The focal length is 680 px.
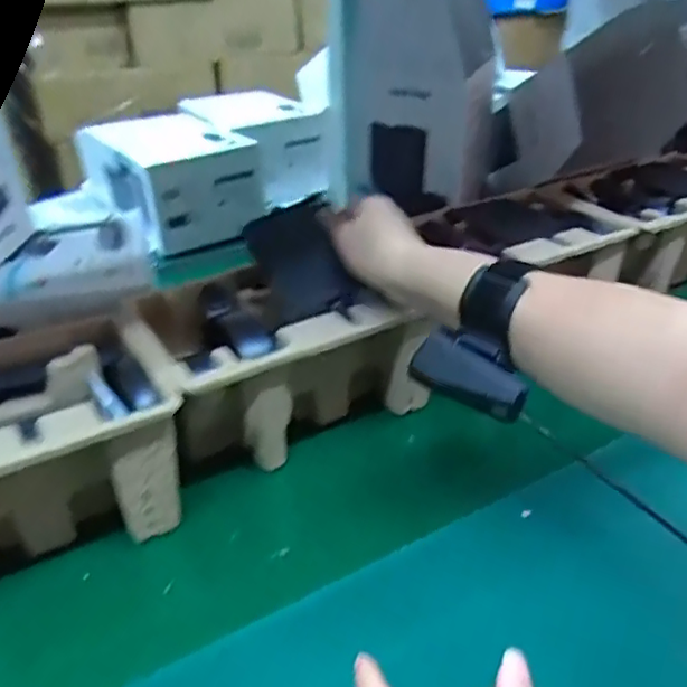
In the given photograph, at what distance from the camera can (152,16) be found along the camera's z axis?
6.166ft

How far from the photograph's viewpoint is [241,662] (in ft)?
1.243

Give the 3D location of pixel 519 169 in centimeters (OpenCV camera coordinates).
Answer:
(20.3, -20.0, 78.4)

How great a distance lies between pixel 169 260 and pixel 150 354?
1.337 ft

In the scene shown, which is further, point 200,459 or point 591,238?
point 591,238

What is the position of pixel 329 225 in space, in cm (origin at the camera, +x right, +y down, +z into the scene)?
(-1.1, -9.4, 54.4)

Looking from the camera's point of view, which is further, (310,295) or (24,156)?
(24,156)

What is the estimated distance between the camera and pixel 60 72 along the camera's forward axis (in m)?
1.716

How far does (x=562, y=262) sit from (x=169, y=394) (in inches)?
14.24

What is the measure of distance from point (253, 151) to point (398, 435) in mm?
484

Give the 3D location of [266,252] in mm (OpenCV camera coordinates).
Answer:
(-60, -72, 536)

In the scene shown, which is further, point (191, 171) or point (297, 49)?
point (297, 49)

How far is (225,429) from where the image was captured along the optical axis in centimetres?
50.4

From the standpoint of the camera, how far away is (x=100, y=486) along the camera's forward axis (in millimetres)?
452

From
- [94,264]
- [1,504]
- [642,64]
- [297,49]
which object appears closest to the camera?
[1,504]

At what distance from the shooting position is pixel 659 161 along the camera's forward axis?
0.797 meters

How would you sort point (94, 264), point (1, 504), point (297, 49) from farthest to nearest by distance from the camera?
point (297, 49)
point (94, 264)
point (1, 504)

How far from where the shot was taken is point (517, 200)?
69.1cm

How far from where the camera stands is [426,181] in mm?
720

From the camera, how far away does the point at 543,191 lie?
2.387 feet

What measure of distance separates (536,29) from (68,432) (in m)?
1.750

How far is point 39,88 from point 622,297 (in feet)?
5.759

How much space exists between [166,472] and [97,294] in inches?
7.41
